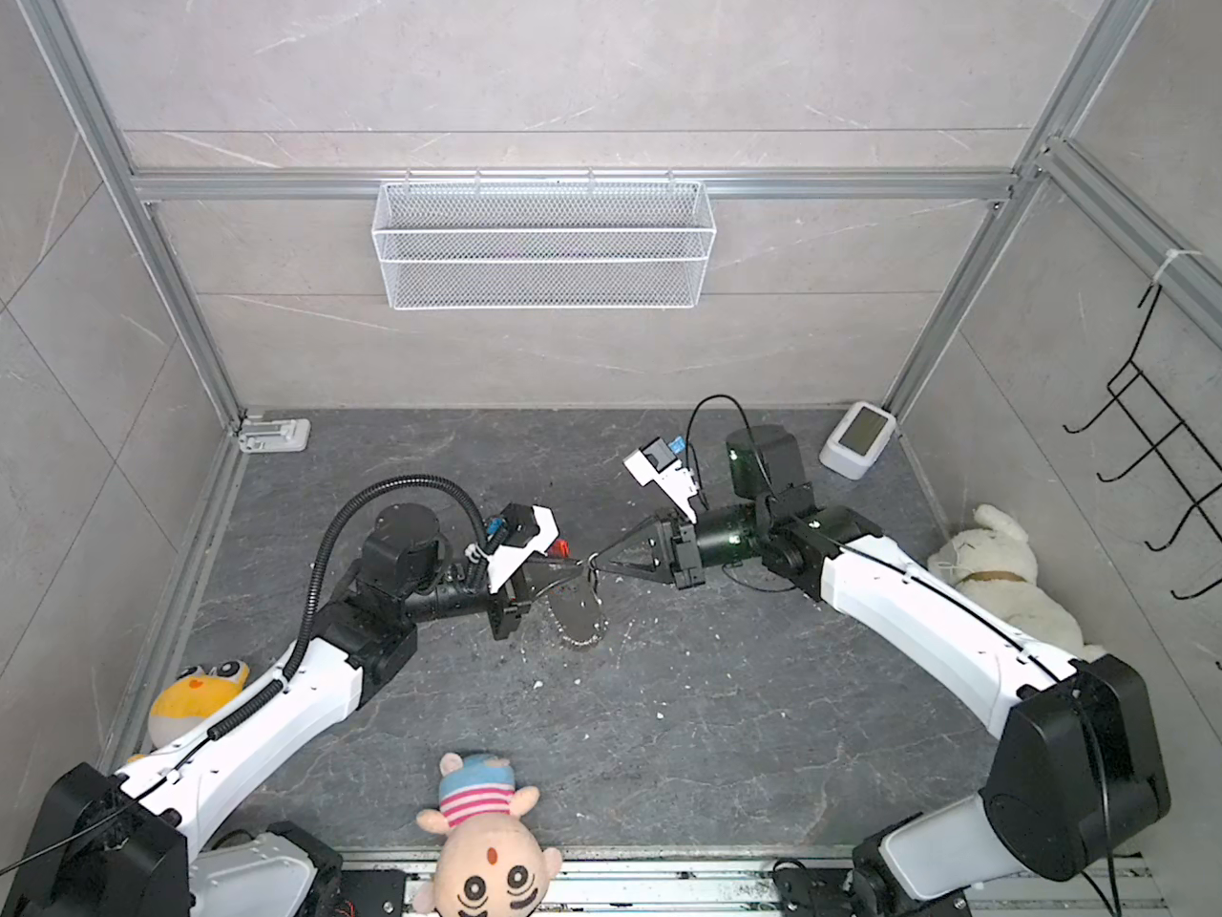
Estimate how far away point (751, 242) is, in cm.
101.6
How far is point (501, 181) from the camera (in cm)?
91.5
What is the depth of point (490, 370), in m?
1.22
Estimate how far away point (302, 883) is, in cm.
62.6
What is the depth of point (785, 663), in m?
0.94
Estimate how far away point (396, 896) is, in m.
0.75
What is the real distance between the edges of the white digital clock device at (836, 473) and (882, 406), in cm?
16.0
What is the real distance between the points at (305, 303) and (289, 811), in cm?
72.6
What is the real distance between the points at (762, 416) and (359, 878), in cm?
93.2
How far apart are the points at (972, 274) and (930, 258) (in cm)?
6.3
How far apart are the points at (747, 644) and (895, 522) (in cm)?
34.4
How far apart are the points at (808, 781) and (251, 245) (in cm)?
104.5
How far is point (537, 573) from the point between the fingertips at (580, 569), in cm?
6.4
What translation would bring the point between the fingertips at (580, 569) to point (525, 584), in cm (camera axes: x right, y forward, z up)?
-5.7, -5.7, -0.6
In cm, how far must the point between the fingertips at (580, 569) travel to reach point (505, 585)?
10.3
